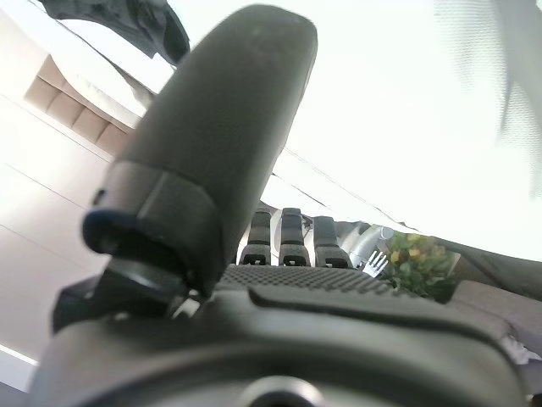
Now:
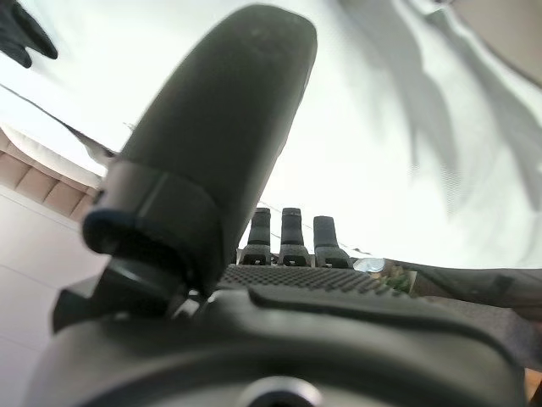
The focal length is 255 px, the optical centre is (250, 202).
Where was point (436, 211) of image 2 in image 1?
[513, 192]
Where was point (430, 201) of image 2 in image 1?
[509, 179]
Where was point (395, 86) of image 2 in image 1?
[498, 24]
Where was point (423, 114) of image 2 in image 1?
[526, 66]
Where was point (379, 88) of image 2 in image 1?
[476, 26]
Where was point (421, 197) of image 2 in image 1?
[498, 174]
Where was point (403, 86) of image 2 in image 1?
[508, 26]
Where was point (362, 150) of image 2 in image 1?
[436, 107]
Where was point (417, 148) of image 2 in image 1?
[508, 111]
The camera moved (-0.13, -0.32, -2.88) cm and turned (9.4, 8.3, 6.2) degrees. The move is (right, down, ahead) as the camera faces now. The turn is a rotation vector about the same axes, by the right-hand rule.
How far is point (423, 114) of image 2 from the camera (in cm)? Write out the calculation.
Same point in image 1: (526, 66)
Lens distortion: small
Without the rotation = (526, 66) rotated by (-9.4, -8.3, -6.2) degrees = (431, 107)
Disparity in x = 431 - 423 = 8 px, too small to triangulate
Estimated depth ≈ 37.6 cm
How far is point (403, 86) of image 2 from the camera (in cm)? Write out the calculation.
Same point in image 1: (508, 26)
Lens distortion: small
Without the rotation = (508, 26) rotated by (-9.4, -8.3, -6.2) degrees = (411, 78)
Disparity in x = 411 - 403 = 8 px, too small to triangulate
Estimated depth ≈ 35.7 cm
